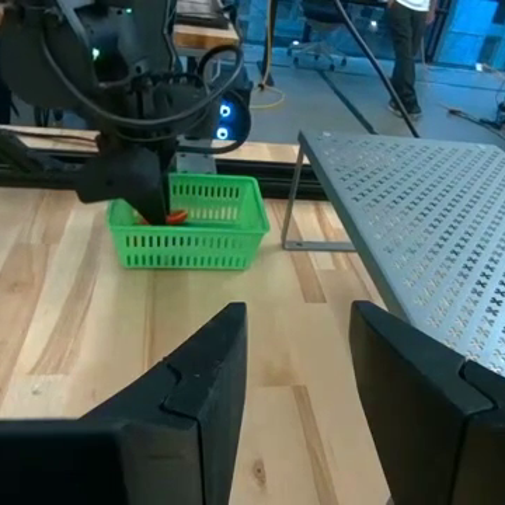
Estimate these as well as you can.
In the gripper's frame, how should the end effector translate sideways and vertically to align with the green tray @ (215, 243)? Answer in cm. left: 5.8 and down: 9.3
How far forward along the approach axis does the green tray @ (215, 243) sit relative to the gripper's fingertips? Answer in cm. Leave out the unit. 31.9
